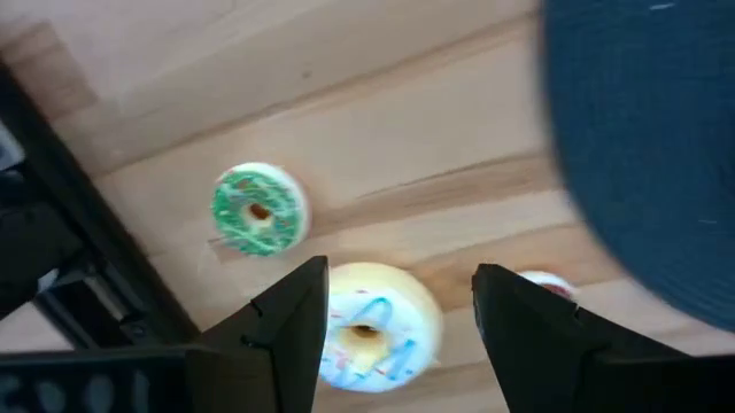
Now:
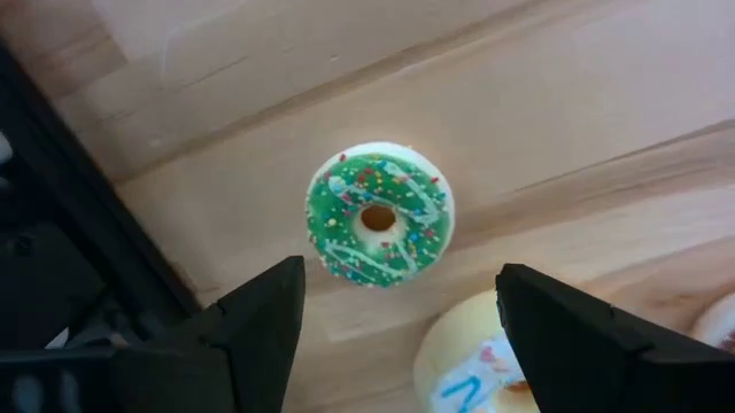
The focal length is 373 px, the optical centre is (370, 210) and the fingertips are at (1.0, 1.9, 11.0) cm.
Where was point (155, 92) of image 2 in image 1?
[116, 120]
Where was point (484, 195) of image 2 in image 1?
[333, 200]
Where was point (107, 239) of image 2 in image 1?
[85, 215]
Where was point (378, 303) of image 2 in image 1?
[264, 267]
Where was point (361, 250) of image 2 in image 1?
[246, 231]
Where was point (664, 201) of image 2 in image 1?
[454, 211]
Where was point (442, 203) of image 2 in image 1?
[295, 204]
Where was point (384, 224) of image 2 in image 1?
[263, 215]
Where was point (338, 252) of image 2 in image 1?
[230, 232]
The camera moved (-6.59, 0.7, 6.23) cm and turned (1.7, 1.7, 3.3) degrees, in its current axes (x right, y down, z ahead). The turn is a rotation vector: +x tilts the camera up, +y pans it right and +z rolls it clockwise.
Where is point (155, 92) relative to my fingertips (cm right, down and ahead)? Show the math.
In image 1: (116, 120)
Lens distortion: too large to triangulate
Estimated depth ≈ 12.4 cm
Right of the camera = (x - centre x) · depth / focal length = (155 - 370) · 12.4 / 373 = -7.1 cm
Down from the camera = (y - centre y) · depth / focal length = (92 - 210) · 12.4 / 373 = -3.9 cm
Offset = (right, down, depth) - fingertips = (-7.1, -3.9, 12.4) - (1.0, 1.9, 11.0) = (-8.1, -5.8, 1.4) cm
Would the fingertips close on that exact spot? no
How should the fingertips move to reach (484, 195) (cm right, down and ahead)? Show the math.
In image 1: (333, 200)
Lens distortion: small
With the camera's turn undone = (333, 200) rotated by (-1.7, -1.7, -3.3) degrees = (322, 214)
Disparity in x = 322 - 484 = -162 px
Pixels from centre = 322 - 370 = -48 px
Depth = (focal length · move right - pixels from centre · move ahead) / disparity = (373 · (-6.59) - (-48) · 6.23) / (-162) = (-2458.07 - (-299.04)) / (-162) = -2159.03 / (-162) = 13.3 cm
Right of the camera = (x - centre x) · depth / focal length = (484 - 370) · 13.3 / 373 = 4.1 cm
Down from the camera = (y - centre y) · depth / focal length = (195 - 210) · 13.3 / 373 = -0.5 cm
Offset = (right, down, depth) - fingertips = (4.1, -0.5, 13.3) - (1.0, 1.9, 11.0) = (3.1, -2.4, 2.3) cm
Would the fingertips close on that exact spot? no
